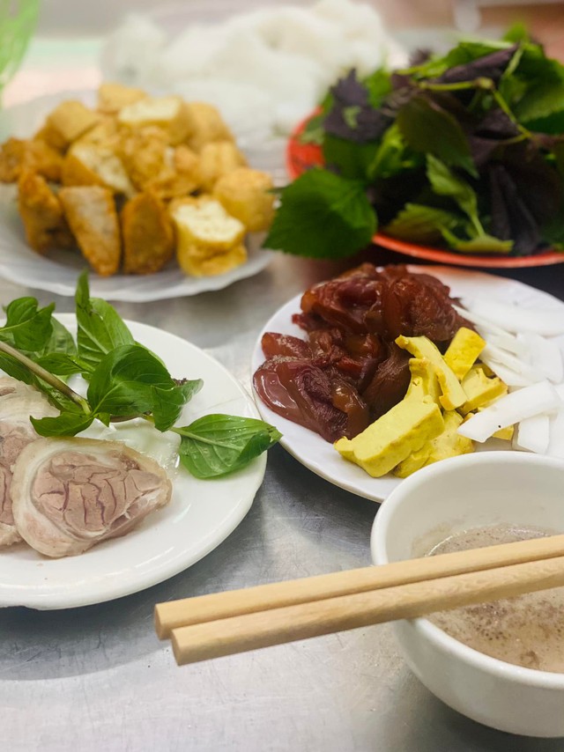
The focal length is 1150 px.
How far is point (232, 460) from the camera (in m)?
0.512
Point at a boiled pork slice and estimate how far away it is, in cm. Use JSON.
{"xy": [82, 492], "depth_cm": 49.6}
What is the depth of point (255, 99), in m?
0.888
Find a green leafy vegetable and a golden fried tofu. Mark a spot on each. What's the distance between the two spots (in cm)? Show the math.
Green leafy vegetable: pixel (323, 215), depth ≈ 69.2 cm
Golden fried tofu: pixel (94, 225), depth ≈ 70.4 cm
Gap in the image plane ≈ 14.0 cm
Depth gap = 70.4 - 69.2 = 1.2 cm
Straight-line distance = sqrt(gap in the image plane^2 + depth gap^2) = sqrt(14.0^2 + 1.2^2) = 14.1 cm
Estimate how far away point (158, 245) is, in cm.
70.5
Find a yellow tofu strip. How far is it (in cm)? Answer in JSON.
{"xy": [393, 436], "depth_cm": 52.2}
